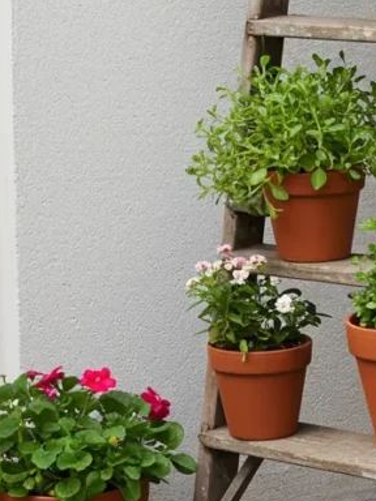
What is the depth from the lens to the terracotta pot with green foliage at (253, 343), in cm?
302.9
